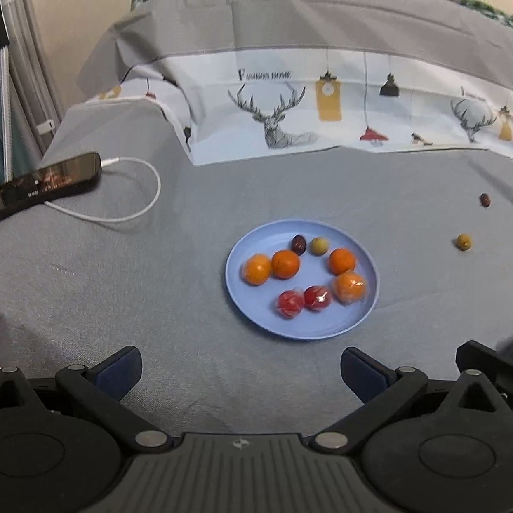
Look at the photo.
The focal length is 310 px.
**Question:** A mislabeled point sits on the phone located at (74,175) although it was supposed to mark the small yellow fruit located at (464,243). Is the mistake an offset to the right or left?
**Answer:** left

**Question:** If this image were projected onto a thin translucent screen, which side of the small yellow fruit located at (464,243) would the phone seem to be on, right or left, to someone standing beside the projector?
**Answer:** left

